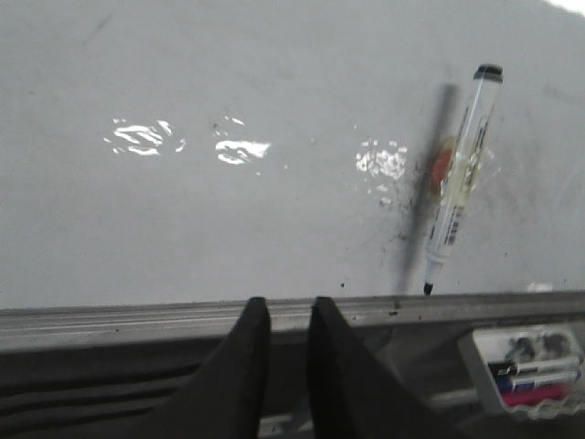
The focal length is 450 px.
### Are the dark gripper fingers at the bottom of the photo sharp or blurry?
Blurry

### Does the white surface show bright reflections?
Yes, several bright spots

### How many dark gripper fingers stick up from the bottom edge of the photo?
There are two gripper fingers.

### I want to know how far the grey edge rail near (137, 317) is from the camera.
8.6 inches

